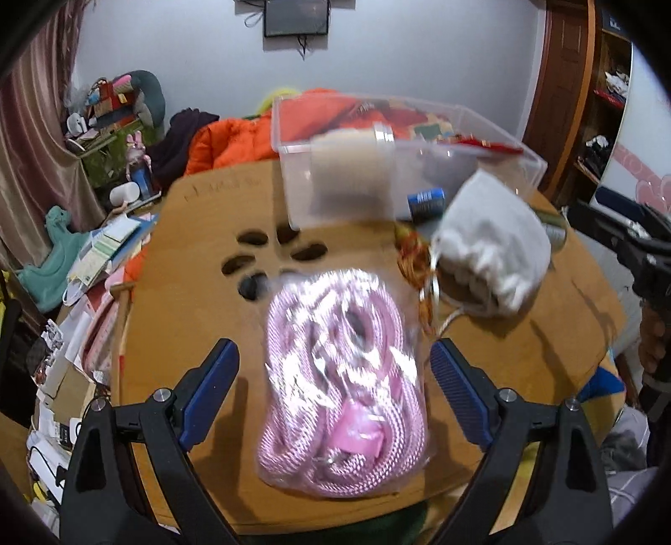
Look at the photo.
Q1. quick check: pixel (143,321) or pixel (243,457) closer to cam?
A1. pixel (243,457)

Q2. Out of pixel (179,221) and pixel (377,88), which one is the farther away?
A2. pixel (377,88)

Q3. What depth does the camera see pixel (384,87) at? Roughly is fine.
A3. around 148 centimeters

Q4. how far is it pixel (377,88) to pixel (384,87)
Roughly is fine.
A4. around 6 centimeters

Q5. what depth is pixel (399,449) at
Roughly is fine.
A5. around 9 centimeters

Q6. How far off is pixel (237,62) from whoever took this picture? Roughly is fine.
A6. around 116 centimeters

